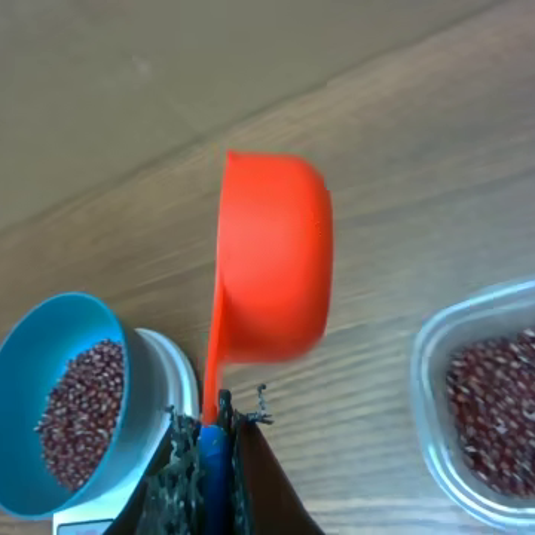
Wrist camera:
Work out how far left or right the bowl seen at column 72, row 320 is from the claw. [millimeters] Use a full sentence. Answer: The lateral move that lines the hand up with the bowl seen at column 72, row 320 is 139 millimeters to the left.
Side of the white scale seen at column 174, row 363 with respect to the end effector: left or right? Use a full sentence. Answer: With respect to the fingers, the white scale seen at column 174, row 363 is located on the left.
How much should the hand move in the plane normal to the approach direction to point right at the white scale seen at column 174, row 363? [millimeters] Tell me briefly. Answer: Move 48 millimeters to the left and 176 millimeters down.
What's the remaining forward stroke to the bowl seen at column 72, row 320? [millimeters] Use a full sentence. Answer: In the pointing direction, the distance still to close between the jaws and the bowl seen at column 72, row 320 is 293 millimeters.
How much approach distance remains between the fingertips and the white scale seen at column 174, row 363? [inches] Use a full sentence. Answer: For the fingertips to be even with the white scale seen at column 174, row 363, the arm must advance 10.6 inches.
